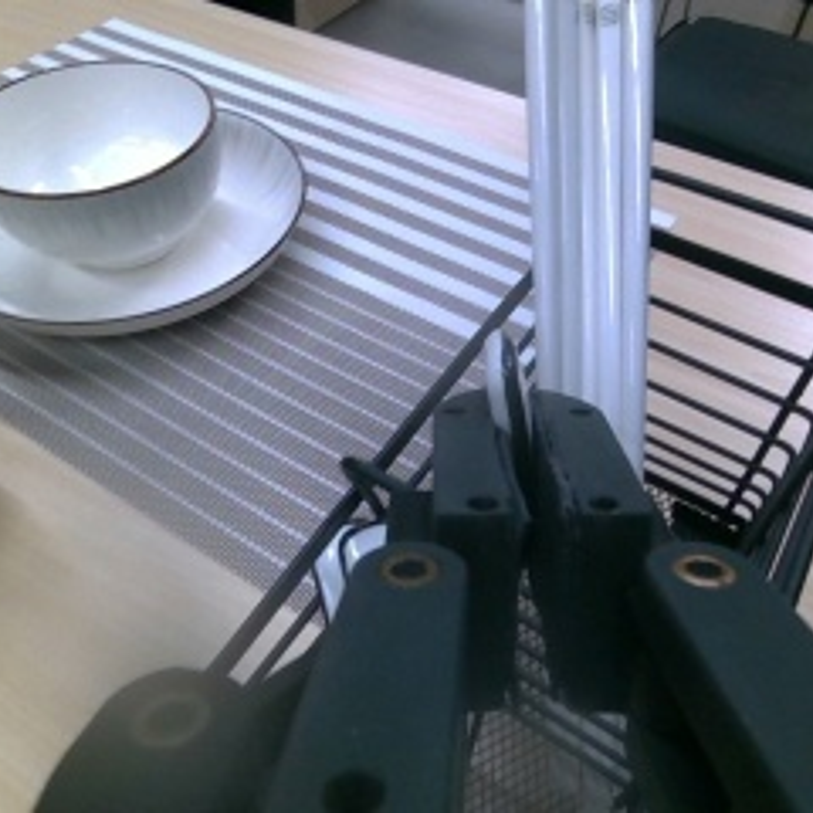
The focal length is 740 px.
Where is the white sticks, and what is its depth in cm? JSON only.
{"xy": [591, 204], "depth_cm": 18.4}
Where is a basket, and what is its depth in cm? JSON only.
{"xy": [777, 320], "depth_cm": 37.1}
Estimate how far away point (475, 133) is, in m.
0.472
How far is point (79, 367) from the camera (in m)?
0.337
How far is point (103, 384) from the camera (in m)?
0.331
